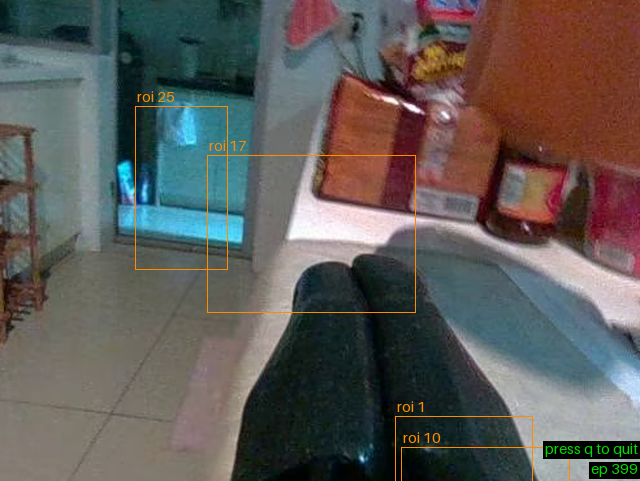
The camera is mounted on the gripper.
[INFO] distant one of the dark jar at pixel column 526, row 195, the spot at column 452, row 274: dark jar at pixel column 526, row 195
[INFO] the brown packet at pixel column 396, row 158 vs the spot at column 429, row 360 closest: spot at column 429, row 360
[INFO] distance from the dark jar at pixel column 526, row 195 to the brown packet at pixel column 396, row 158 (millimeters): 124
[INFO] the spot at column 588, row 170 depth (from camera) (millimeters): 465
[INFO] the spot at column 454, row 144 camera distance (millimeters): 501
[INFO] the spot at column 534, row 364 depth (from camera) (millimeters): 276
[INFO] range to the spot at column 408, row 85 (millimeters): 497
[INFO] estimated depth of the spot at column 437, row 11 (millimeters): 430
